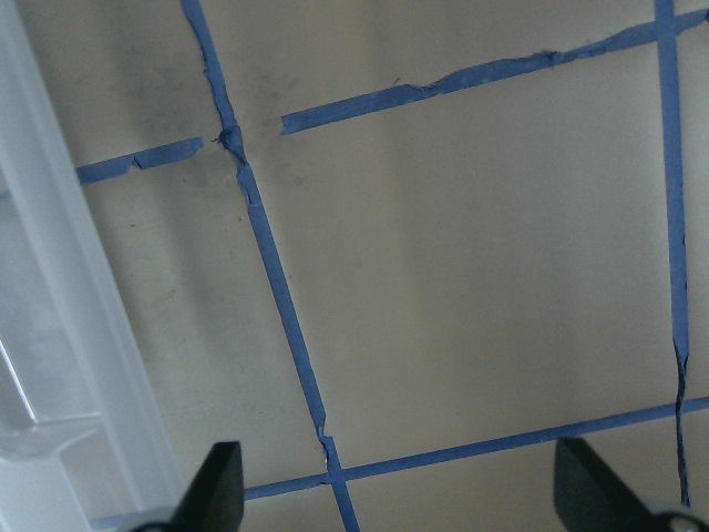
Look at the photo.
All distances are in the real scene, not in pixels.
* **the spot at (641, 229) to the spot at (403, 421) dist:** 19 centimeters.
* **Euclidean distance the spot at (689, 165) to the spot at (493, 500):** 26 centimeters.
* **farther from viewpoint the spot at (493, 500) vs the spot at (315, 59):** The spot at (493, 500).
